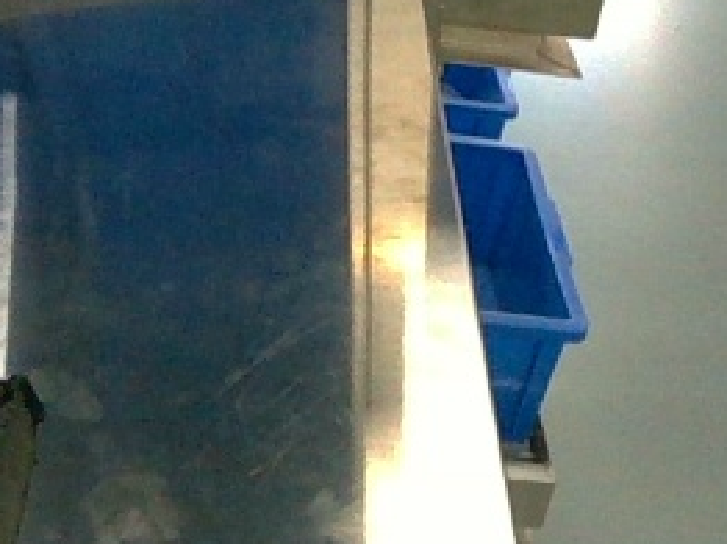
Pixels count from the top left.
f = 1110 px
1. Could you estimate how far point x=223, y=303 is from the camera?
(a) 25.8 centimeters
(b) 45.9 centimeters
b
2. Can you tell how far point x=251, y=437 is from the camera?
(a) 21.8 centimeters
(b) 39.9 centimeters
b
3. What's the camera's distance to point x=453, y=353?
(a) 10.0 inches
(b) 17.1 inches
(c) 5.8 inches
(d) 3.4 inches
b
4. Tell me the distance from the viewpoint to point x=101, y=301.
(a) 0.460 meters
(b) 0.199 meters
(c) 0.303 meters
a
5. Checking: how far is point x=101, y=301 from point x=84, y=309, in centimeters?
0.8 centimeters
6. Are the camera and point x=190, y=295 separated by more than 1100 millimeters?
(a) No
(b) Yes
a
